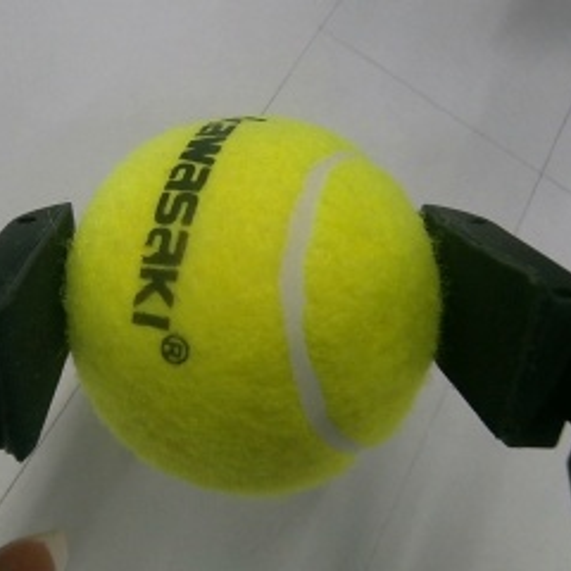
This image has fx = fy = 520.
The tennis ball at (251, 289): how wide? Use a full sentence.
In reality, the tennis ball at (251, 289) is 0.065 m wide.
